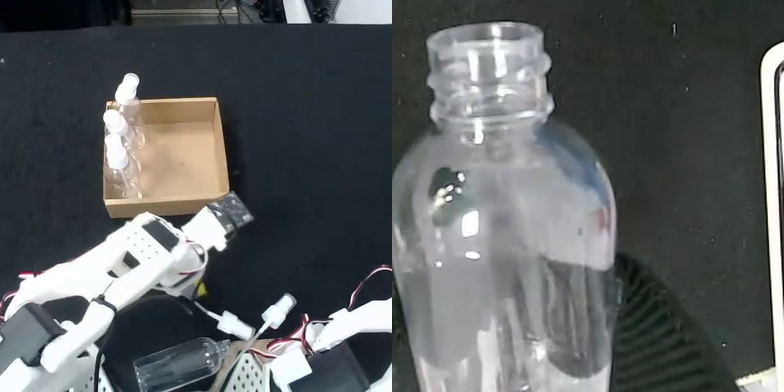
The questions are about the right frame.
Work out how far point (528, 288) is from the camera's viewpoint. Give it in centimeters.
About 11.1 cm
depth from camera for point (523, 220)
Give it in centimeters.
About 10.8 cm
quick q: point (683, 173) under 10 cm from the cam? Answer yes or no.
No
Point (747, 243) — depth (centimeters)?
About 22.5 cm
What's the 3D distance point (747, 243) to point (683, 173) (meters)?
About 0.041 m
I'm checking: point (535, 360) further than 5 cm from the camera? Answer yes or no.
Yes
